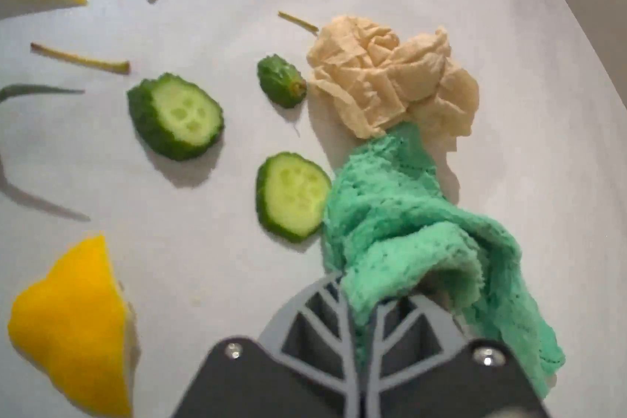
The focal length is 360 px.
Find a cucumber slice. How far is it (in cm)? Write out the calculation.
Pixel: (292, 195)
Edge pixels: (255, 188), (325, 205)
Size in pixels = sqrt((325 - 255)^2 + (205 - 188)^2) = 72 px
Real size: about 2.5 cm
Distance = focal length * real size / size in pixels = 360 * 2.5 / 72 = 12.5 cm
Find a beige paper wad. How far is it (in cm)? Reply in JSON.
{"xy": [391, 82], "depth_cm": 13.9}
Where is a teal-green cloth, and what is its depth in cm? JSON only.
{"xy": [407, 226], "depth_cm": 11.4}
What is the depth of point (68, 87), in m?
0.091
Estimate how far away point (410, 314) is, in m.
0.087
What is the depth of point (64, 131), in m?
0.087
